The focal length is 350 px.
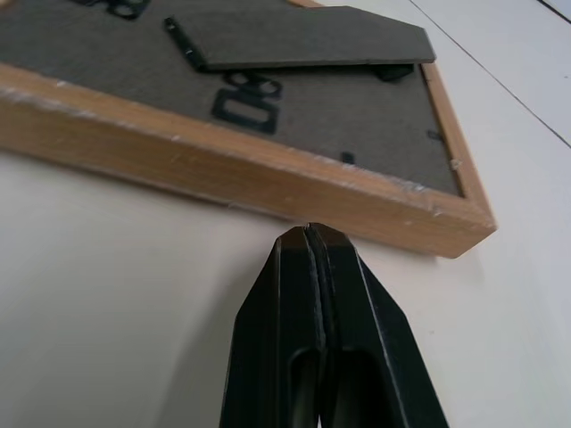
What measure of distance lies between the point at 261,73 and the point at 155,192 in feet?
0.185

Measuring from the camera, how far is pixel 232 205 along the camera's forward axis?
0.106 meters

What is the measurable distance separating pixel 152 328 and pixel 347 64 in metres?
0.115

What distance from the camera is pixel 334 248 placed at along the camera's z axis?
7.4cm

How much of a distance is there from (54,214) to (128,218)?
18mm

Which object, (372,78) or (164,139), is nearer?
(164,139)

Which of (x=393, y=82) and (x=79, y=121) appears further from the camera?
(x=393, y=82)

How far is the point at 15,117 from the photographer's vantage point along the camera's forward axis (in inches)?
3.15

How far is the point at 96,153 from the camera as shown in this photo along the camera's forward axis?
0.086 metres

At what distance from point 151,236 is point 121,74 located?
4.7 centimetres

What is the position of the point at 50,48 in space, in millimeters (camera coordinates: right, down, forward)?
(-63, -45, 95)

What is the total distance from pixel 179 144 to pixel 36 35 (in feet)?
0.184

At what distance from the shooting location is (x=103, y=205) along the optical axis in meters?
0.097

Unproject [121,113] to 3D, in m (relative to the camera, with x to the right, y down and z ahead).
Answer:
(-0.038, -0.024, 0.083)

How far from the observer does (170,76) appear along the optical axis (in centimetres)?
10.5

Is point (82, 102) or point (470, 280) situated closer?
point (82, 102)

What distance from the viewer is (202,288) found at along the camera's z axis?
9.3cm

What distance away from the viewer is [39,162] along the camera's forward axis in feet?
0.321

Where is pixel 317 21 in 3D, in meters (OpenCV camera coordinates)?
(0.015, -0.081, 0.147)

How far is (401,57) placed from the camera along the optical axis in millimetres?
147

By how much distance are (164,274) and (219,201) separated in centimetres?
2.4
